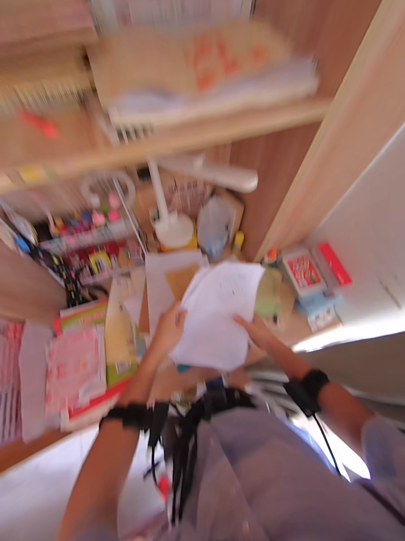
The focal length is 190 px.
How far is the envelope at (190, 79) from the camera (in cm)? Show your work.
Endpoints: (98, 100), (312, 57)
Physical size ~ 28.7 cm
Size in pixels = sqrt((312 - 98)**2 + (100 - 57)**2) = 218 px
Distance = focal length * physical size / size in pixels = 190 * 28.7 / 218 = 25.0 cm
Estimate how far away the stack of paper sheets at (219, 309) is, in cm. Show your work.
Endpoints: (228, 261), (205, 367)
Physical size ~ 26.8 cm
Size in pixels = sqrt((228 - 205)**2 + (367 - 261)**2) = 108 px
Distance = focal length * physical size / size in pixels = 190 * 26.8 / 108 = 47.1 cm
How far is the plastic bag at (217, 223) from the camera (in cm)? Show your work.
Endpoints: (224, 200), (207, 257)
Physical size ~ 20.8 cm
Size in pixels = sqrt((224 - 207)**2 + (257 - 200)**2) = 59 px
Distance = focal length * physical size / size in pixels = 190 * 20.8 / 59 = 67.0 cm
